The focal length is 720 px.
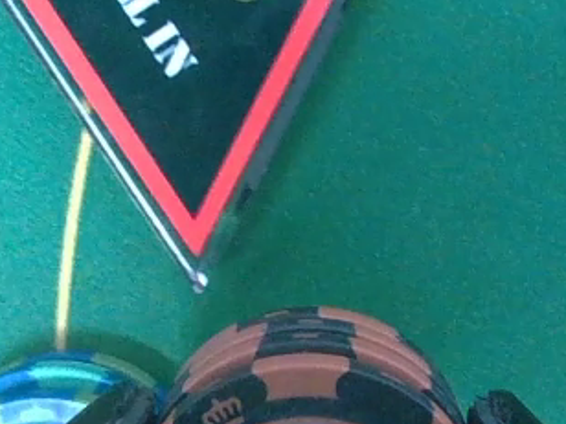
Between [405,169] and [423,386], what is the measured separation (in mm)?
36

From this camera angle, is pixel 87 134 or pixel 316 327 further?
pixel 87 134

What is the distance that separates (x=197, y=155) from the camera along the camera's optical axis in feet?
0.31

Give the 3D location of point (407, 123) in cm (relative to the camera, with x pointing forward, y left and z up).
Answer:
(10.3, -1.8, 1.3)

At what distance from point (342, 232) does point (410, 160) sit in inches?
0.57

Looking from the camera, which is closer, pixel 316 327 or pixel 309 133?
pixel 316 327

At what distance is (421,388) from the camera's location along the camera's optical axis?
0.08 m

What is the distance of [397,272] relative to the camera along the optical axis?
0.351ft

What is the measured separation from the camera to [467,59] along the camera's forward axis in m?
0.10

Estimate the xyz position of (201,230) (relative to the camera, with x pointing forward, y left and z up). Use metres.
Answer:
(0.097, 0.011, -0.002)

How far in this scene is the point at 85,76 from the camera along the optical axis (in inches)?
3.70

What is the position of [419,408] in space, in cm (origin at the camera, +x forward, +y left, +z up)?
(7.4, -1.4, -2.0)

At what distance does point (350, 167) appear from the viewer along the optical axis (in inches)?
4.12

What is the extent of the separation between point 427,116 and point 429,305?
28 millimetres

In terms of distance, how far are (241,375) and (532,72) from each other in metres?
0.06

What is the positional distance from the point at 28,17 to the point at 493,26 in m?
0.06

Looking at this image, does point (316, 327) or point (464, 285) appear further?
point (464, 285)

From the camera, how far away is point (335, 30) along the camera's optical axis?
0.09 metres

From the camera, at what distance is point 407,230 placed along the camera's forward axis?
0.11 metres

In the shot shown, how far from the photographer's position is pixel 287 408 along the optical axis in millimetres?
75

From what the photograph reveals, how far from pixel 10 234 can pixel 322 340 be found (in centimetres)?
5.4
